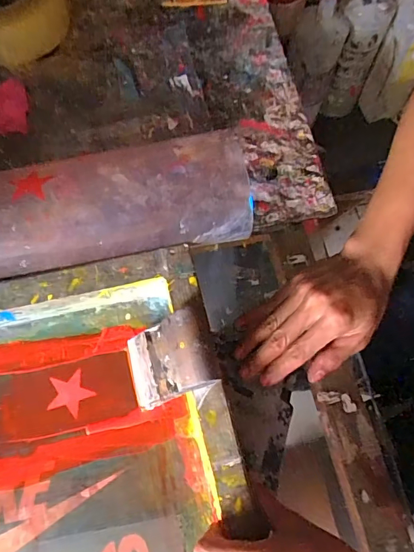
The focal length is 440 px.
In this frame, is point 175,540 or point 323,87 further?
point 323,87

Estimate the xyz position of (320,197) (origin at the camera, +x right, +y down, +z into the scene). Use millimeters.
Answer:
(119, -83, 474)

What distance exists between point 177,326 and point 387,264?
206 millimetres

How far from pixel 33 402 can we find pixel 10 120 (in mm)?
323

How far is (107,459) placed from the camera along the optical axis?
1.205 feet

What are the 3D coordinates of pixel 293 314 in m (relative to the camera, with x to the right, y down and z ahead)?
(0.077, 0.034, 0.394)

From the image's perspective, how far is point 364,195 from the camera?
3.721 ft

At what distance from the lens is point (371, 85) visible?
2.577 feet

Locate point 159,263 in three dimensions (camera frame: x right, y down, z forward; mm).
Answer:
(-43, -11, 393)

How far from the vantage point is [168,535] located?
1.139 feet

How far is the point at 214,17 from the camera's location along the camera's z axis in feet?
1.835

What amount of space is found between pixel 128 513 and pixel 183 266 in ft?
0.702

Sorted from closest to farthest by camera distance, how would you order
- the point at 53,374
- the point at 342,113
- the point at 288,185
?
the point at 53,374
the point at 288,185
the point at 342,113

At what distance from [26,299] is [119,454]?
0.158m

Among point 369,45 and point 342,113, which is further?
point 342,113

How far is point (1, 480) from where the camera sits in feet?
1.171

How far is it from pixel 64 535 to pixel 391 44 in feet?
2.635

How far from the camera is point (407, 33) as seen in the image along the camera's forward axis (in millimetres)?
684

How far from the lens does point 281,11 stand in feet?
2.564

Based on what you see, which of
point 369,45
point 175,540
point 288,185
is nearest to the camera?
point 175,540

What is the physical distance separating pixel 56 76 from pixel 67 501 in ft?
1.531

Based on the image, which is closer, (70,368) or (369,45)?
(70,368)

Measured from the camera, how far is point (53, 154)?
0.496m
